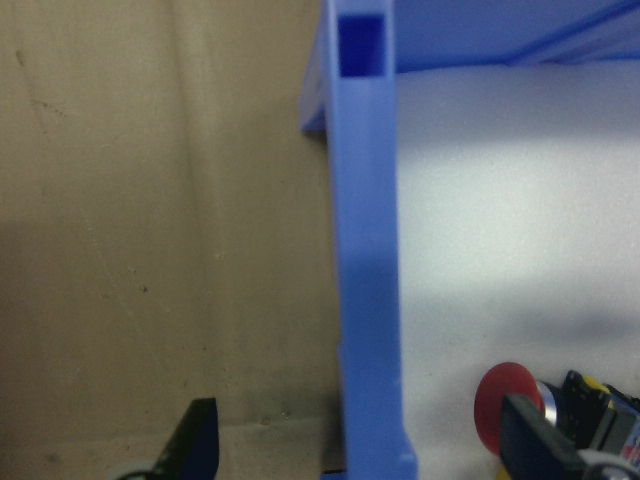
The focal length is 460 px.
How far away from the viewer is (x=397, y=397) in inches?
3.77

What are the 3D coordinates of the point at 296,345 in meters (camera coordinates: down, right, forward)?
(0.053, -0.014, 0.231)

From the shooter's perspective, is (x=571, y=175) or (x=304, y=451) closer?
(x=571, y=175)

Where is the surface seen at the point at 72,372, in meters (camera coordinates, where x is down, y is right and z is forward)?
(0.064, -0.122, 0.223)

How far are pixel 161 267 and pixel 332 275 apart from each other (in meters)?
0.08

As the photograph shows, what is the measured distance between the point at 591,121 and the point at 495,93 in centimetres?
4.5

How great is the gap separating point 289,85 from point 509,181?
0.349 ft

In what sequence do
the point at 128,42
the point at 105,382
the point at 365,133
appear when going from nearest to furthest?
the point at 365,133, the point at 128,42, the point at 105,382

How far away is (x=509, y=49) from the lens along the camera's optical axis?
0.566 feet

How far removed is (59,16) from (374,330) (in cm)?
19.6

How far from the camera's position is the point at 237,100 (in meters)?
0.21

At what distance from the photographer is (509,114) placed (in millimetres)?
197

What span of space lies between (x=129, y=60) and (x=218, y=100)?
0.135 feet

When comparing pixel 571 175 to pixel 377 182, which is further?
pixel 571 175

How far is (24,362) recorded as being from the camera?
220 millimetres

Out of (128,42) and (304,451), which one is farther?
(304,451)

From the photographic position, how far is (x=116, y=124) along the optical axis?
0.674 ft

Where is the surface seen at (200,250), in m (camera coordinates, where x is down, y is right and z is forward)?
(0.005, -0.058, 0.218)

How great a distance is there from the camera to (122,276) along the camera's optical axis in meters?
0.22

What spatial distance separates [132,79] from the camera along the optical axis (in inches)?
7.99

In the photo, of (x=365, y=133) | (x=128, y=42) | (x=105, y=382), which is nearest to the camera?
(x=365, y=133)

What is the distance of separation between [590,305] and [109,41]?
0.25 metres

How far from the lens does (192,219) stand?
0.21 m
